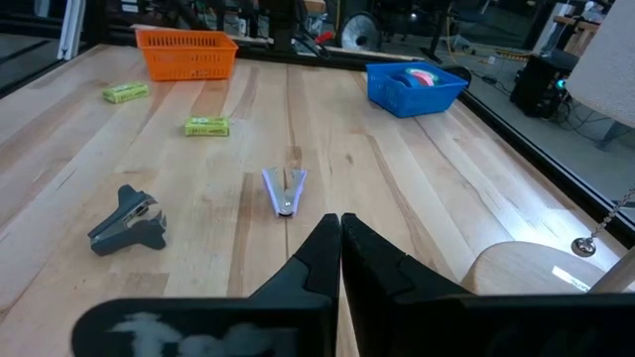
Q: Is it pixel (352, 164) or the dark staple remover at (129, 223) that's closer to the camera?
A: dark staple remover at (129, 223)
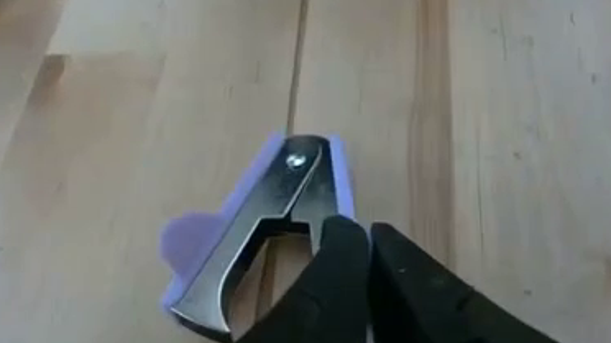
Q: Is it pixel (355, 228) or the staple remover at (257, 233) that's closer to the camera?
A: pixel (355, 228)
